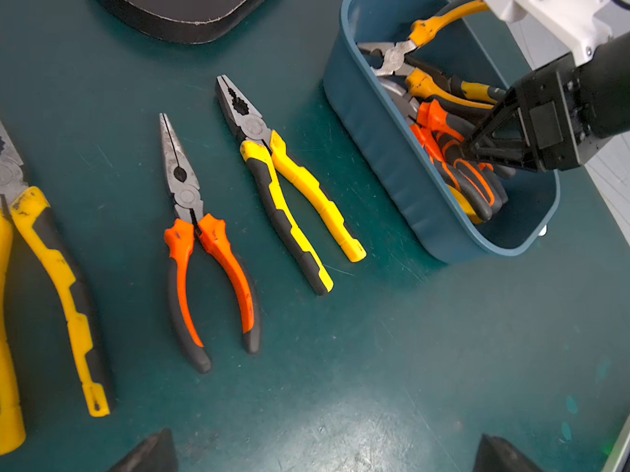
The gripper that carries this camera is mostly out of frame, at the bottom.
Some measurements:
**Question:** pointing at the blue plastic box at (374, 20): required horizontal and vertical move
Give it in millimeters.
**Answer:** It needs 46 mm right and 153 mm up.

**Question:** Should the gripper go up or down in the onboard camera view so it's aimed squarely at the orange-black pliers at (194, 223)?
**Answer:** Up, as the camera sees it.

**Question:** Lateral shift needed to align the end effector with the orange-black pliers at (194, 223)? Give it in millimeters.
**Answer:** For the orange-black pliers at (194, 223): 88 mm left.

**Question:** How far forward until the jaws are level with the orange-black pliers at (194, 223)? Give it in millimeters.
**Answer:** The orange-black pliers at (194, 223) are 143 mm ahead.

